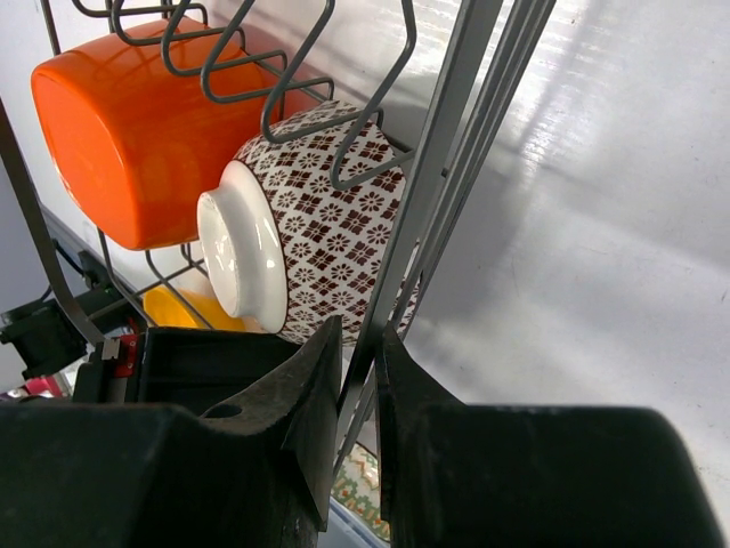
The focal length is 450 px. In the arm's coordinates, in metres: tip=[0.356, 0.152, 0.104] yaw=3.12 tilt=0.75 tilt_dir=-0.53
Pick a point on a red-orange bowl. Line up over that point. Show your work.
Red-orange bowl: at (137, 126)
Where the gripper would land: (485, 234)
Error right in the image: about -0.115 m
Error up in the image: about 0.051 m
Image right, in the arm's axes = (cos(yaw), sin(yaw)) = (cos(3.12), sin(3.12)) = (-1.000, 0.022)
Image up, in the arm's axes = (-sin(yaw), cos(yaw)) = (-0.022, -1.000)
Move = error right * image right + error up * image up = -0.115 * (-1.000, 0.022) + 0.051 * (-0.022, -1.000) = (0.114, -0.054) m
Goal = tip + move = (0.356, 0.152) + (0.114, -0.054) = (0.470, 0.098) m
Length of the move = sqrt(0.114^2 + (-0.054)^2) = 0.126 m
Lined up before the move (within 0.02 m)? 0.126 >= 0.02, so no
